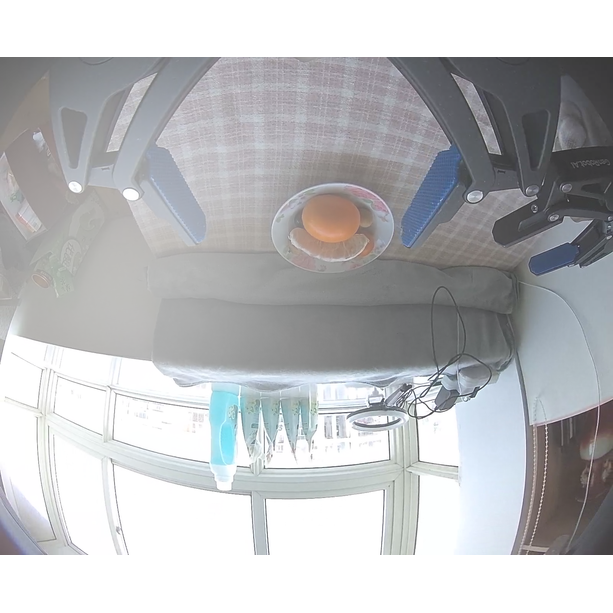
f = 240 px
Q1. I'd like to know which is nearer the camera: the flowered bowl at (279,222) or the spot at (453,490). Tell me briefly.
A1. the flowered bowl at (279,222)

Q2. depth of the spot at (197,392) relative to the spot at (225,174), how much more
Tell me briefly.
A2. That's about 387 mm.

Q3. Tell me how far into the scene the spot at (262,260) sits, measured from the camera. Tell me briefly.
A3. 400 mm from the camera.

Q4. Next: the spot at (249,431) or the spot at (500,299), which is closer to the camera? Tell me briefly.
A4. Closer: the spot at (500,299)

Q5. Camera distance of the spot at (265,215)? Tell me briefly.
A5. Somewhere near 332 mm.

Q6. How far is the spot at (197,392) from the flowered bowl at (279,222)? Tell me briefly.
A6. My estimate is 582 mm.

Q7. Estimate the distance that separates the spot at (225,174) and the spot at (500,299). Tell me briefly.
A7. Around 625 mm.

